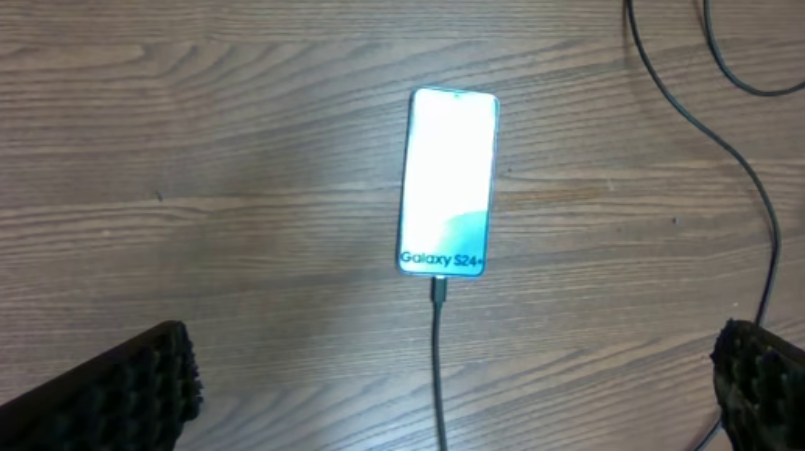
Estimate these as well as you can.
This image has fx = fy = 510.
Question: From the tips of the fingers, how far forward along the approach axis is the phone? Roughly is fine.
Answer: The approach-axis offset between the TCP and the phone is 322 mm.

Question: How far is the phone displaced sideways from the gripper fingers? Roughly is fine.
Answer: The lateral shift required before the jaws line up with the phone is 9 mm to the right.

